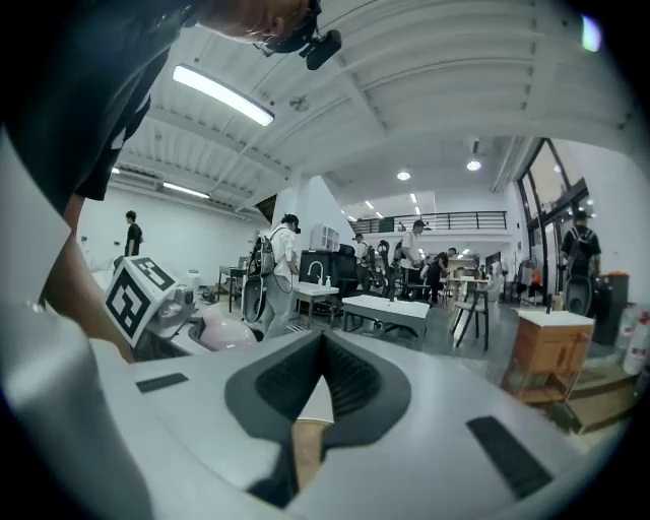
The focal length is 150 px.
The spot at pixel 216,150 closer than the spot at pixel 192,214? yes
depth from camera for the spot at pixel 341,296 about 6.3 ft
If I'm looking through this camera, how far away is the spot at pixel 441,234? about 17.6 ft
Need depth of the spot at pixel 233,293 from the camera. about 10.1 ft
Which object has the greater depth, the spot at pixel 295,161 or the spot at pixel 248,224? the spot at pixel 248,224
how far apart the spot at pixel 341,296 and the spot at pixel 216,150 about 10.4 ft
